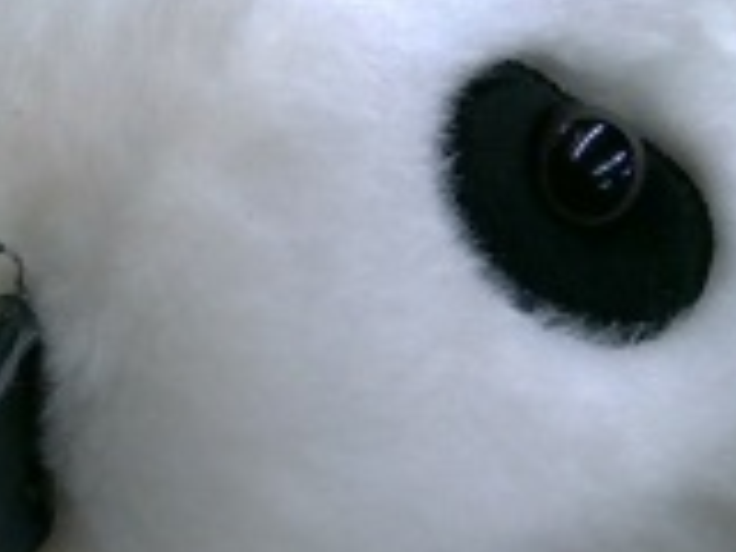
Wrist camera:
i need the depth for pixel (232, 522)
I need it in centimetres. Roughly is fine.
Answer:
approx. 8 centimeters
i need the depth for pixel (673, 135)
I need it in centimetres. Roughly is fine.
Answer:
approx. 8 centimeters
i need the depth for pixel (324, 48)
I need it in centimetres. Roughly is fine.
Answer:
approx. 8 centimeters
